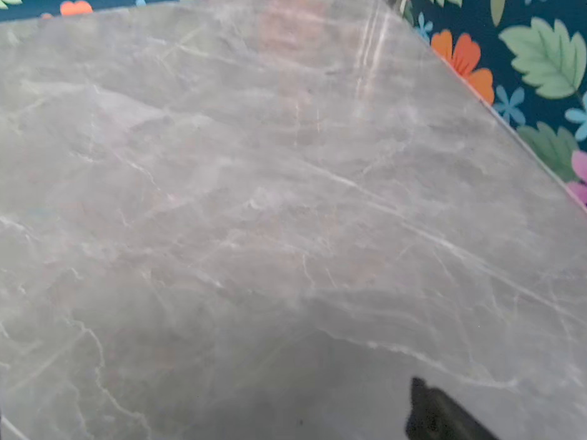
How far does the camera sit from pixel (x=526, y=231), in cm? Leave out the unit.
26.4
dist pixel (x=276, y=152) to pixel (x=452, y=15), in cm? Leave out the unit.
26.7
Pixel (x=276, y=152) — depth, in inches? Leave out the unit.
10.9
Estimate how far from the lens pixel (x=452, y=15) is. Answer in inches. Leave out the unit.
17.0
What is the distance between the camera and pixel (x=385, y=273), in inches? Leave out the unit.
9.3
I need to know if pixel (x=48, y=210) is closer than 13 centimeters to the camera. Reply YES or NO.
NO.
